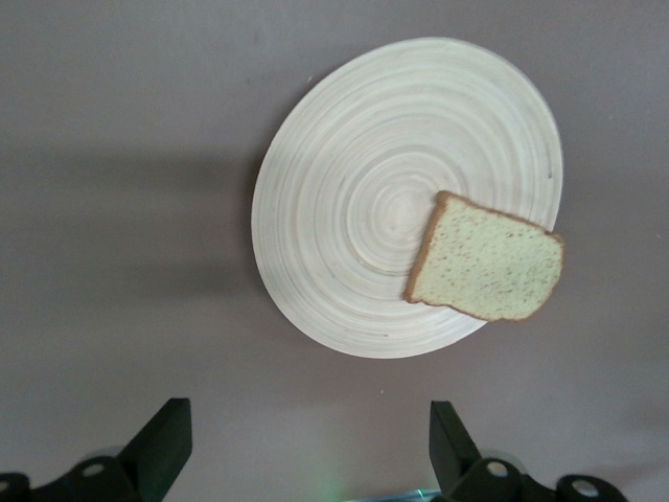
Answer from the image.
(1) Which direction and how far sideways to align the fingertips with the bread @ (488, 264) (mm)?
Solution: 159 to the right
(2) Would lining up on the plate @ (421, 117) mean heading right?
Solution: Yes
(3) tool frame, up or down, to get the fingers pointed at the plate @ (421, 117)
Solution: up
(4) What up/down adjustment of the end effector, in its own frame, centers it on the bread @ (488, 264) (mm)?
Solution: 33 up
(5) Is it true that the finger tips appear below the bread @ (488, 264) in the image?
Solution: Yes
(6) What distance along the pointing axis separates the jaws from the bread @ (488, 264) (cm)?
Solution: 23.9
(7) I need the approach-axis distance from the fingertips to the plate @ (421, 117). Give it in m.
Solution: 0.206
